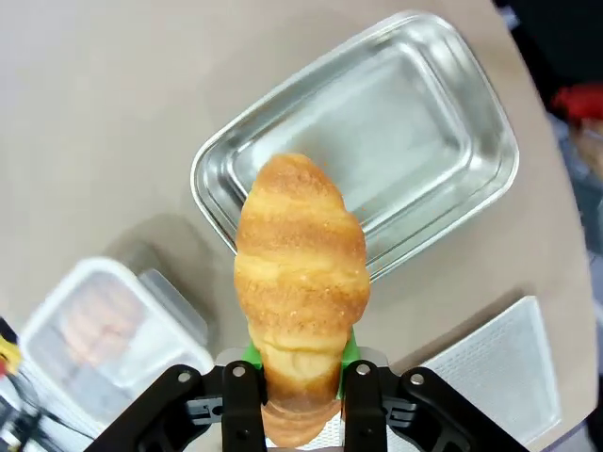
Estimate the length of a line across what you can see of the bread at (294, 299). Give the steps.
Physical size ≈ 4.4 cm
Opposite edges: (240, 306), (369, 290)
Size in the image = √((369 - 240)² + (306 - 290)²) = 130 px
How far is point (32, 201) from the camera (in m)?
0.247
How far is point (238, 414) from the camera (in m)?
0.080
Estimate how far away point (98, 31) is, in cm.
20.0
